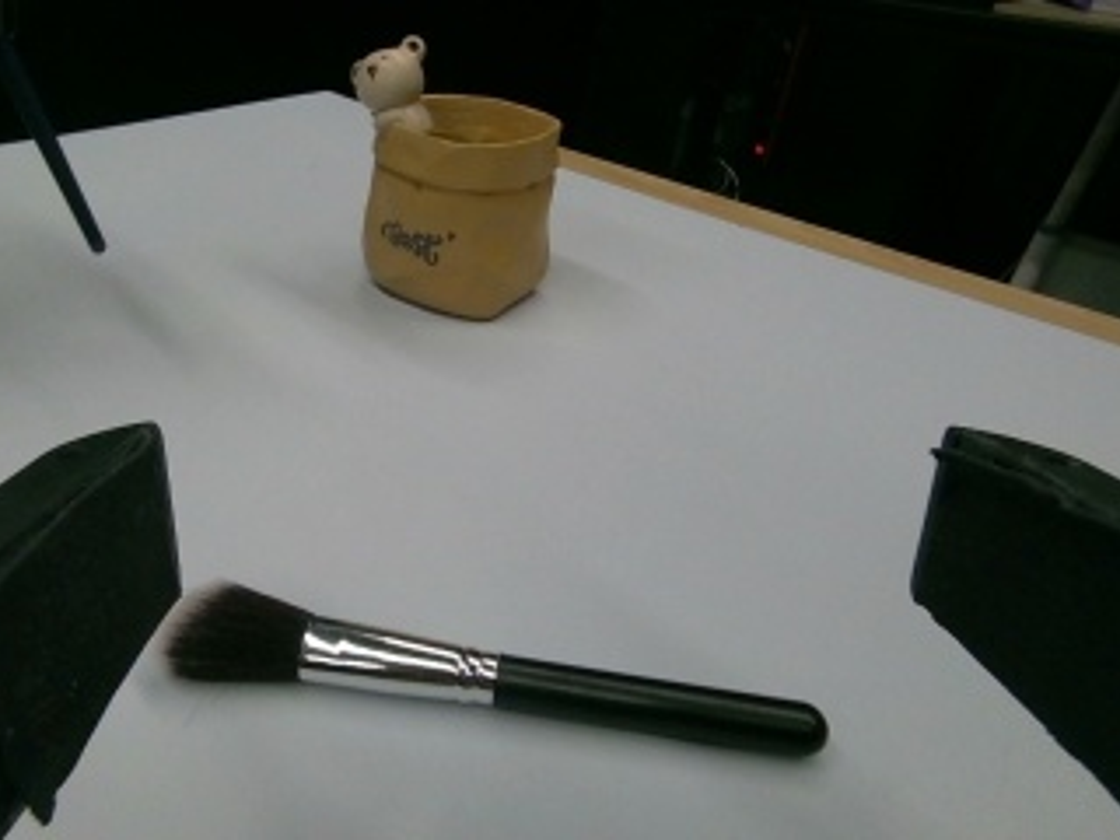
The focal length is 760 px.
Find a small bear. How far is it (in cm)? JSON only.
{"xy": [393, 78], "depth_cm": 29.6}
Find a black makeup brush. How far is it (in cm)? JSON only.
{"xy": [505, 673], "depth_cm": 17.1}
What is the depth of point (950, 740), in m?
0.176
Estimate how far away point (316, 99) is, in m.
0.632
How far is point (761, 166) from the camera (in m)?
1.916
